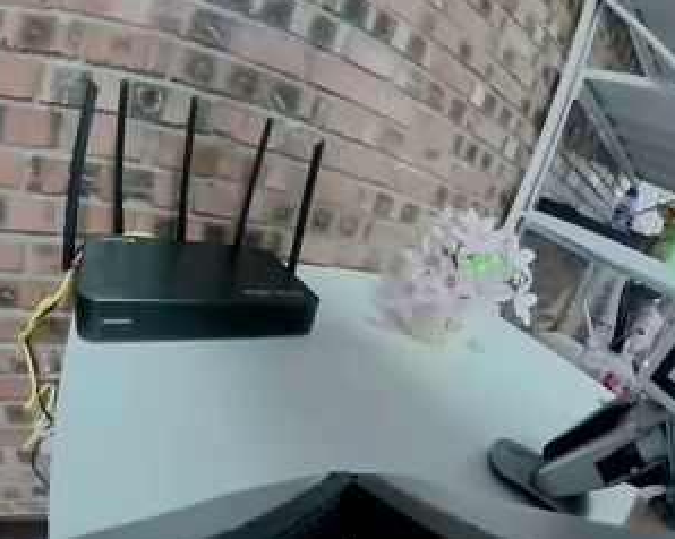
Tell me how far into the scene pixel (91, 345) sits, measured from the camera.
Answer:
Around 0.256 m.
Tell me how far into the scene pixel (587, 152) sits, measured from the camera.
Answer:
Around 1.048 m.
Tell me how far into the scene pixel (386, 146) sits, measured from the camera.
Answer:
Around 0.647 m.
Tell me how far into the scene pixel (343, 408) sits, measured from the camera.
Answer:
Around 0.294 m.
Tell me how far into the scene pixel (474, 397) sits, measured from the camera.
Answer:
Around 0.381 m.
Tell me how far into the scene pixel (547, 426) sits, measured from the camera.
Answer:
Around 0.358 m.
I'd like the distance from the camera to pixel (241, 220).
Answer:
Around 0.492 m.
